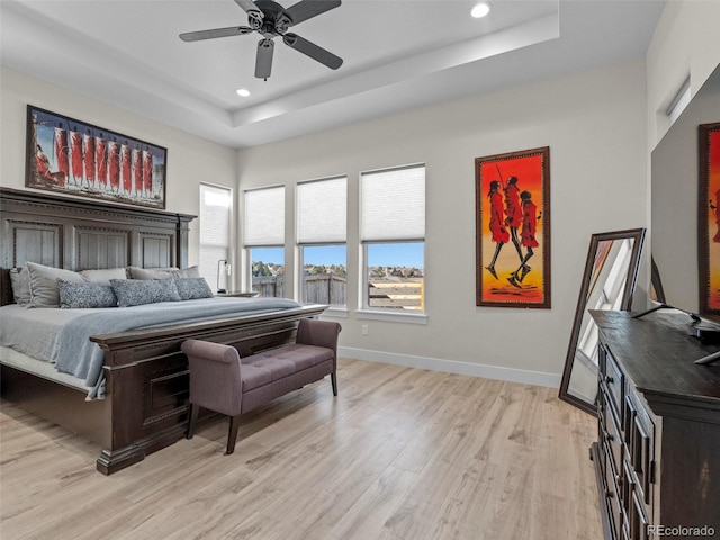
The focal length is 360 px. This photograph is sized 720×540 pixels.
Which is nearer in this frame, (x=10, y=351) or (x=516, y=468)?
(x=516, y=468)

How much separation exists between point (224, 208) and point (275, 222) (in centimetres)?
91

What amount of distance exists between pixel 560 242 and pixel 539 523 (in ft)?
8.46

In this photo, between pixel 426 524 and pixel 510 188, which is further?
pixel 510 188

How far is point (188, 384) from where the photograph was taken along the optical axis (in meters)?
2.52

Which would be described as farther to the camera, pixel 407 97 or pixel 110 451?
pixel 407 97

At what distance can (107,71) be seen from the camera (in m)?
3.53

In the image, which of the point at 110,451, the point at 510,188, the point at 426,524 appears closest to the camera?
the point at 426,524

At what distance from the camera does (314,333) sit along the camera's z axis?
3.33 metres

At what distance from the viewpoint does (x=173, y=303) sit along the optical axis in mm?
3441

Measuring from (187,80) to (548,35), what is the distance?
144 inches

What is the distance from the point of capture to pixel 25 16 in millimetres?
2973

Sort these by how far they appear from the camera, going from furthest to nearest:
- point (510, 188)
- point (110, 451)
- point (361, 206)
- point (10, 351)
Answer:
point (361, 206)
point (510, 188)
point (10, 351)
point (110, 451)

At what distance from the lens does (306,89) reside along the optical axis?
13.7 feet

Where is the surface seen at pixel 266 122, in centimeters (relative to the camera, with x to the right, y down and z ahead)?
(-121, -190, 461)

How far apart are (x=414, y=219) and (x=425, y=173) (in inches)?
21.6

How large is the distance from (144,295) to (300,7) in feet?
9.22

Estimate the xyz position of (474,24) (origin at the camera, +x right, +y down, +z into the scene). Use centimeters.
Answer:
(97, -210, 306)

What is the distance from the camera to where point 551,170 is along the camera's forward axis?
3.52m

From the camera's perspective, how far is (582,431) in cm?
256

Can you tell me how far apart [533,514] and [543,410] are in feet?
4.64

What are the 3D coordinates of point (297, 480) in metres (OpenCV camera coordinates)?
(-0.34, 1.16, 1.97)

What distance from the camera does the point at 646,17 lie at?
8.72ft
